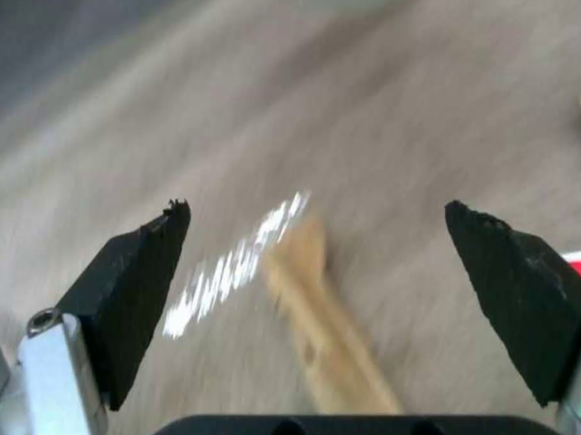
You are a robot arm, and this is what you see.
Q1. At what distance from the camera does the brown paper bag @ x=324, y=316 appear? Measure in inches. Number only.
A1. 12.1

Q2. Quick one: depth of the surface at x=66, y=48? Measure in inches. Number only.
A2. 27.5

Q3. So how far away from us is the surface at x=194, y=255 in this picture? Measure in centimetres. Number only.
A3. 40.6

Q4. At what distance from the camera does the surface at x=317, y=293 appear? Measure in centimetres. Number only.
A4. 31.9

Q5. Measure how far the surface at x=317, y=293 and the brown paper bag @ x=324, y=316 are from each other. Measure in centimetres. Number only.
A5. 1.9

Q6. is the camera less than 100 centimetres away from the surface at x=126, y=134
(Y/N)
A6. Y

